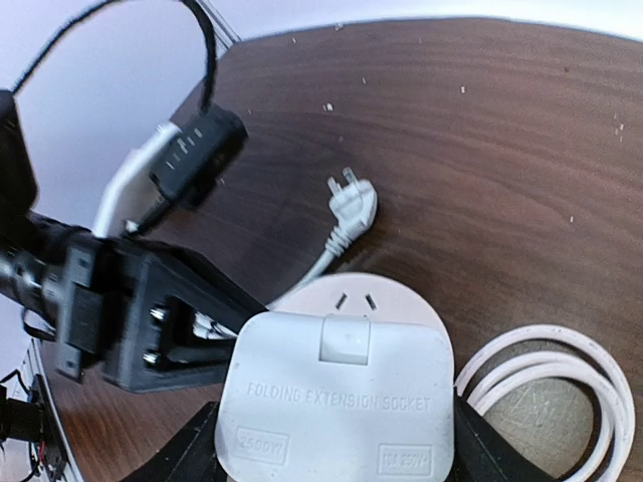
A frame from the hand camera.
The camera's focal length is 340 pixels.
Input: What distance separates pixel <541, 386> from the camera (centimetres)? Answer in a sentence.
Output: Pixel <541, 386> sits 15.2 cm from the camera.
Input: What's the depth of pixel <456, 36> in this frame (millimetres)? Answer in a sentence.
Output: The camera is separated from pixel <456, 36> by 310 mm.
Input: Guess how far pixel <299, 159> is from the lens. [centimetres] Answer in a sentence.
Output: The distance between the lens and pixel <299, 159> is 32.3 cm.
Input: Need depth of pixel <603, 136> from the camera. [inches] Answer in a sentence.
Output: Pixel <603, 136> has a depth from the camera of 7.5 in.
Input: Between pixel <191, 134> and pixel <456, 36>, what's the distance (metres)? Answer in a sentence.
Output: Pixel <456, 36> lies at a distance from pixel <191, 134> of about 0.313 m.
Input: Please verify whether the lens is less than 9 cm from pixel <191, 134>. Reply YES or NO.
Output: NO
